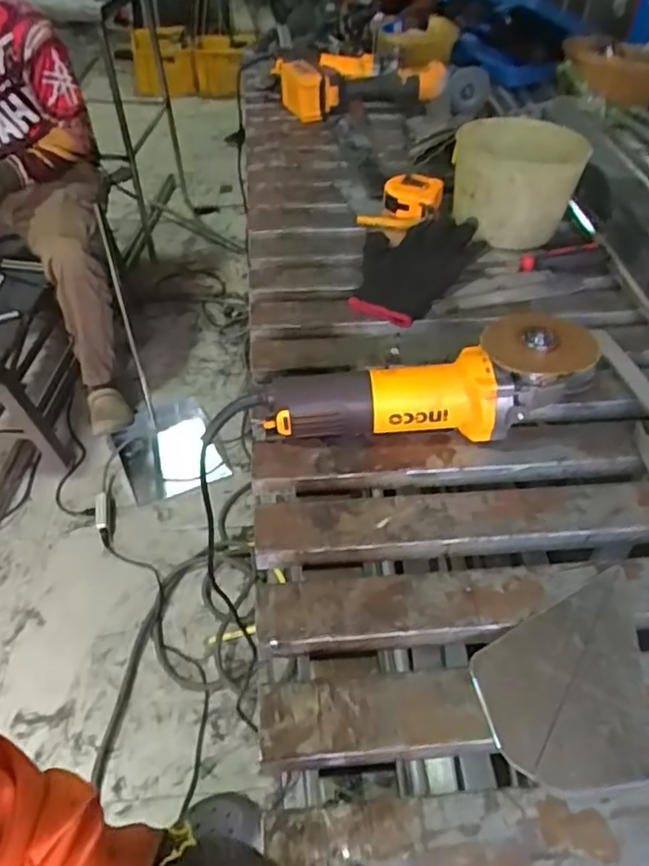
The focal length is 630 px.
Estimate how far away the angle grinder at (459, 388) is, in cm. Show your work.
Edge pixels: (266, 431), (597, 341)
Actual size ≈ 30.9 cm
Apparent size = √((597 − 266)² + (431 − 341)²) = 343 px
Depth = focal length × actual size ÷ apparent size = 630 × 30.9 ÷ 343 = 56.8 cm
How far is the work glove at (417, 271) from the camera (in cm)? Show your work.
Edge pixels: (363, 248), (486, 248)
Actual size ≈ 15.1 cm
Apparent size = 486 − 363 = 123 px
Depth = focal length × actual size ÷ apparent size = 630 × 15.1 ÷ 123 = 77.3 cm
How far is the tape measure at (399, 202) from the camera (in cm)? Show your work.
Edge pixels: (358, 214), (433, 213)
Actual size ≈ 10.6 cm
Apparent size = √((433 − 358)² + (214 − 213)²) = 75 px
Depth = focal length × actual size ÷ apparent size = 630 × 10.6 ÷ 75 = 89.0 cm
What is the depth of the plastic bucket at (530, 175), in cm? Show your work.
Edge pixels: (451, 157), (590, 157)
Actual size ≈ 18.5 cm
Apparent size = 590 − 451 = 139 px
Depth = focal length × actual size ÷ apparent size = 630 × 18.5 ÷ 139 = 83.8 cm
